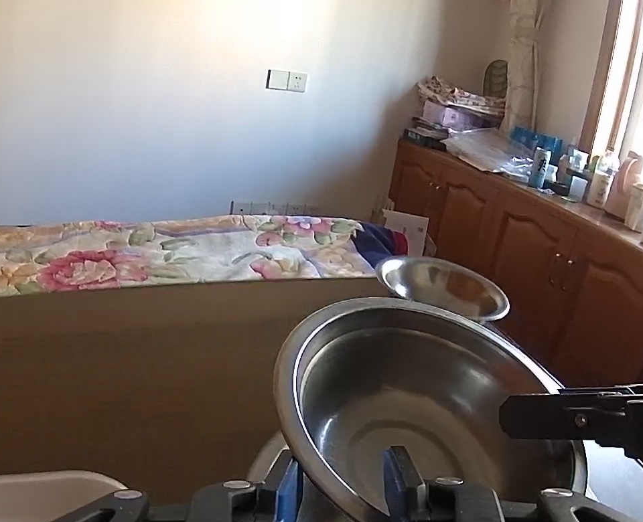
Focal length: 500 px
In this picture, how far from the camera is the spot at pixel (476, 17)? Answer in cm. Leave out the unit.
219

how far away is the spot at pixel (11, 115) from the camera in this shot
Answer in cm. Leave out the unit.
169

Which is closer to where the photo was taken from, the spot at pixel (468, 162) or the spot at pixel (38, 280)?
spot at pixel (38, 280)

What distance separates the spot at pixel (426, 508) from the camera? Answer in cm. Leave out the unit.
10

